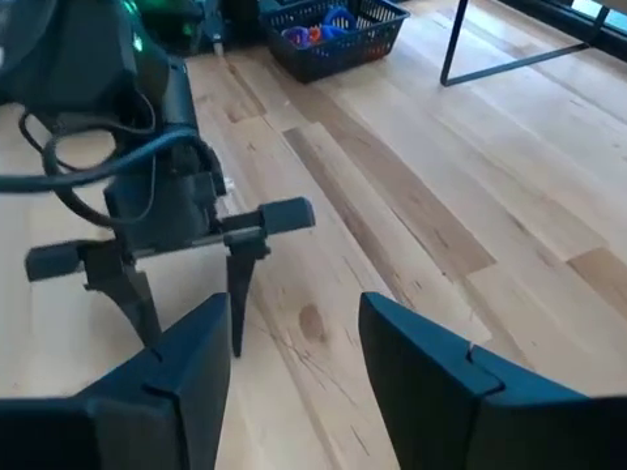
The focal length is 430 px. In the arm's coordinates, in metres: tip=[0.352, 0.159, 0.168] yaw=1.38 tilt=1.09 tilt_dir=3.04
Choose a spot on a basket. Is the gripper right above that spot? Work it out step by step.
Basket: at (311, 63)
Going straight down, the gripper lands: below the picture
Offset right in the picture ≈ 0.019 m
Offset up in the picture ≈ 0.417 m
Picture right, in the arm's axes = (cos(yaw), sin(yaw)) = (cos(1.38), sin(1.38)) = (0.190, 0.982)
Picture up, in the arm's axes = (-sin(yaw), cos(yaw)) = (-0.982, 0.190)
Move = offset right × picture right + offset up × picture up = 0.019 × (0.190, 0.982) + 0.417 × (-0.982, 0.190) = (-0.406, 0.098) m
Goal = tip + move = (0.352, 0.159) + (-0.406, 0.098) = (-0.054, 0.257) m
Length of the move = √((-0.406)² + 0.098²) = 0.418 m
Lined up (within 0.02 m)? 0.418 ≥ 0.02, so no
